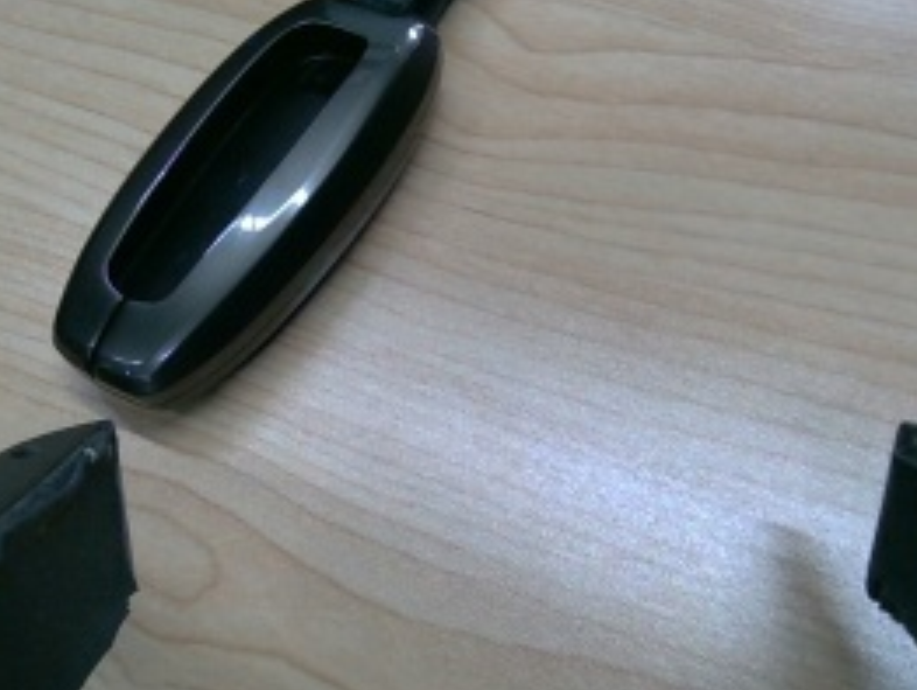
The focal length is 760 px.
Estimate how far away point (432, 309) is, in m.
0.13
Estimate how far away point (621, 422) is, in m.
0.12
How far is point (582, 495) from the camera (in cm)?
11.6
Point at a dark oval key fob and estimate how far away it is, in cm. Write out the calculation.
Pixel: (246, 201)
Opposite edges: (184, 110), (348, 241)
Apparent size = sqrt((348 - 184)^2 + (241 - 110)^2) = 210 px
Physical size ≈ 3.8 cm
Depth = focal length * physical size / apparent size = 760 * 3.8 / 210 = 13.8 cm
